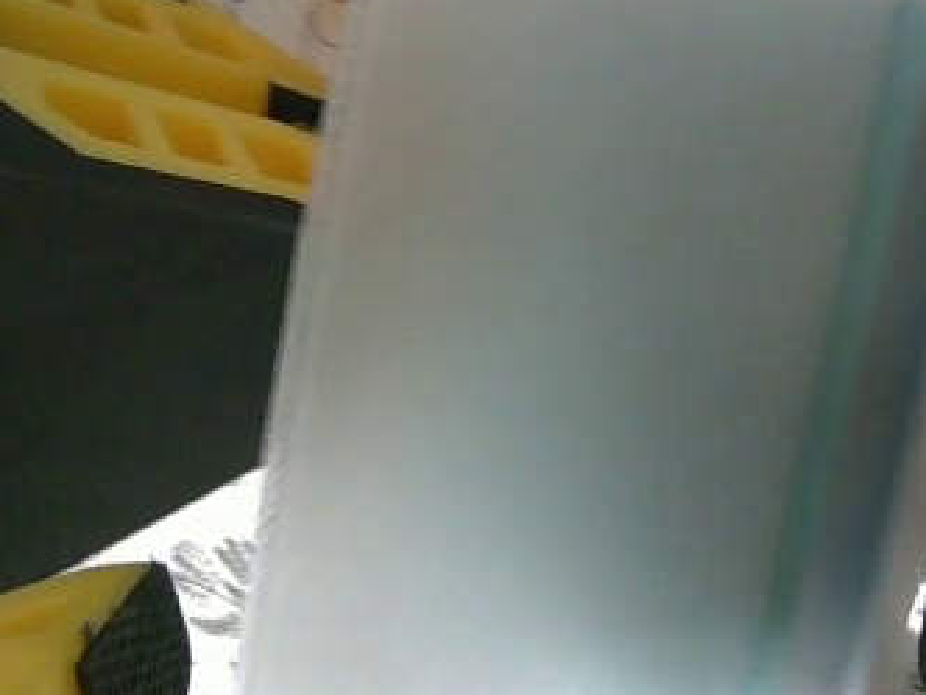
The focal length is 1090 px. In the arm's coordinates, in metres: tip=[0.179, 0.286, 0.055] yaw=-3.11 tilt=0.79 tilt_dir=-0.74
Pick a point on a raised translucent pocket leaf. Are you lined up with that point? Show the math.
Raised translucent pocket leaf: pixel (564, 305)
Going straight down, the gripper lands at: (667, 559)
Error right in the image ≈ -0.004 m
Error up in the image ≈ 0.025 m
Image right, in the arm's axes = (cos(yaw), sin(yaw)) = (cos(-3.11), sin(-3.11)) = (-1.000, -0.032)
Image up, in the arm's axes = (-sin(yaw), cos(yaw)) = (0.032, -1.000)
Move = error right · image right + error up · image up = -0.004 · (-1.000, -0.032) + 0.025 · (0.032, -1.000) = (0.005, -0.025) m
New position = tip + move = (0.179, 0.286) + (0.005, -0.025) = (0.184, 0.261) m
Length of the move = √(0.005² + (-0.025)²) = 0.025 m
Lined up (within 0.02 m)? 0.025 ≥ 0.02, so no
